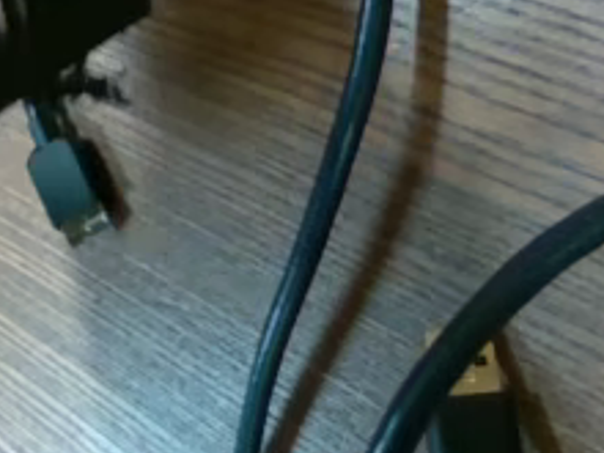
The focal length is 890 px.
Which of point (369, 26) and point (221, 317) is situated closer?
point (369, 26)

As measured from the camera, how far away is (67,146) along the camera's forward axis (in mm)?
215

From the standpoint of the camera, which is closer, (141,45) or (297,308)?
(297,308)

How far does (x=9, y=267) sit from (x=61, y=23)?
0.314 ft

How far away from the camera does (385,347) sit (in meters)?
0.171

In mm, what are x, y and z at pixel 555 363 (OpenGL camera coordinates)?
(43, -23, -152)

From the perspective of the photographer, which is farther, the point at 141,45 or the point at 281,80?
the point at 141,45

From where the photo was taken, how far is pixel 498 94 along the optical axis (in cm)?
15.8

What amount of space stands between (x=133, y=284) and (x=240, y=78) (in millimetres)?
56

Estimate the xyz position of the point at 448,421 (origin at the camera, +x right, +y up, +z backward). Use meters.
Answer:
(0.024, -0.033, -0.149)

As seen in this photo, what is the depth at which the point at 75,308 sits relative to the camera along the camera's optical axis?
8.84 inches

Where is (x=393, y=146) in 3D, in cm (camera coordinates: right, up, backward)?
(1.7, 1.4, -17.0)

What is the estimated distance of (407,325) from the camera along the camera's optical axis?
16.9 cm

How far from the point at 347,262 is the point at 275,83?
40 millimetres

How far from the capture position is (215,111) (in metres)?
0.196

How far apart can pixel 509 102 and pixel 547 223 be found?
0.071 ft

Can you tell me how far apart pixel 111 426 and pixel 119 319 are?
0.028 meters

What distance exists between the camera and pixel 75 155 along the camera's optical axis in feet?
0.706

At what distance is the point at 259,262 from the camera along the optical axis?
0.622 feet

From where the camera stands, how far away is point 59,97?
0.741 ft
